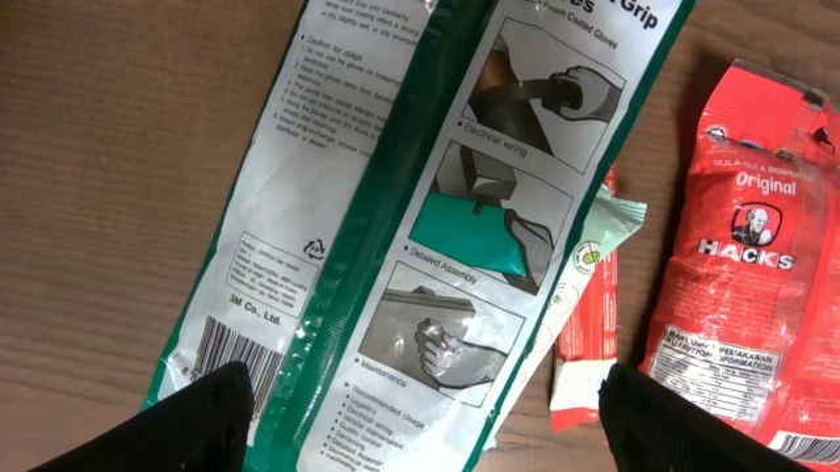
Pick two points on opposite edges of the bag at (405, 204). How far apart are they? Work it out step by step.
Physical size ≈ 12.5 cm
Edges: (255, 134), (556, 276)
Size in pixels = √((556 - 255)² + (276 - 134)²) = 333 px
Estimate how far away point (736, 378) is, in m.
0.169
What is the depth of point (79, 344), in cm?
18.1
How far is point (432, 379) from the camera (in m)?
0.152
